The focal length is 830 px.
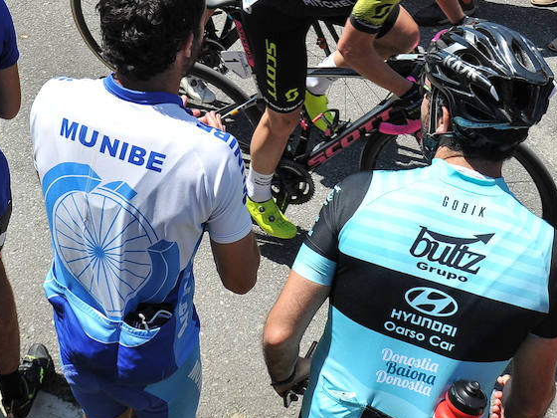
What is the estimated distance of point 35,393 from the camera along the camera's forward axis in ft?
11.8

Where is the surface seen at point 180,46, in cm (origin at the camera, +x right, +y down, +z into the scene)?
(-27, -45, 228)

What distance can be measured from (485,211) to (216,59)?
10.4 feet

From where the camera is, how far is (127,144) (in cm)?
217

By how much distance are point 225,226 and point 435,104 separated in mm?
664

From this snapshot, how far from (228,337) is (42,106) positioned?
1.88 metres

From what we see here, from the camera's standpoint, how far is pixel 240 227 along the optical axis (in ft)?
7.80

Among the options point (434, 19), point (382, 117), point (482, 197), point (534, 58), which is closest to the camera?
point (482, 197)

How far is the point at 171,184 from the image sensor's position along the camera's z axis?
2.19m

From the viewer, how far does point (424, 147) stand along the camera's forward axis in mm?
2484

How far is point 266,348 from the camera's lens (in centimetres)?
229

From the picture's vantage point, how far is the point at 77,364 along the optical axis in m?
2.48

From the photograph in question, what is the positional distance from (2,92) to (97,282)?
1040 mm

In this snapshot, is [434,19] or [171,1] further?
[434,19]

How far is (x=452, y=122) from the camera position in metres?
2.09

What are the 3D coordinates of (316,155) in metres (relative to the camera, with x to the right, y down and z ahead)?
(0.20, -0.28, 4.34)

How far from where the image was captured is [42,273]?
4191 mm

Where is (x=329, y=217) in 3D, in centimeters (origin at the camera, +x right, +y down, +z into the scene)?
(12, 2, 204)

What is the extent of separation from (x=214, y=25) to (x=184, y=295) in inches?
110

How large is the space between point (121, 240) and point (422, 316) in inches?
31.8

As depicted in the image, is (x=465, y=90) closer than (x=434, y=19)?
Yes

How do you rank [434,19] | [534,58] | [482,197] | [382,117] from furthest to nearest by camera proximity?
[434,19] > [382,117] > [534,58] > [482,197]
